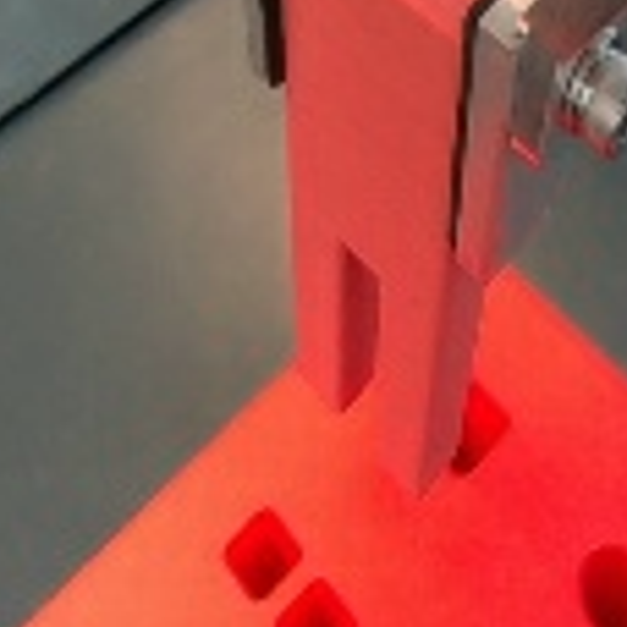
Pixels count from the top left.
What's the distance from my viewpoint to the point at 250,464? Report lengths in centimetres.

About 28 cm

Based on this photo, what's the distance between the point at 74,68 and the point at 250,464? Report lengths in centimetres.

About 24 cm

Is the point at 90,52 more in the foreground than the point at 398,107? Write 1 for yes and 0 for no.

0

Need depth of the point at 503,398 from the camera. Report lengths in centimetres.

About 28 cm

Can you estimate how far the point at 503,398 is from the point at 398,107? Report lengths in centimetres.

About 17 cm

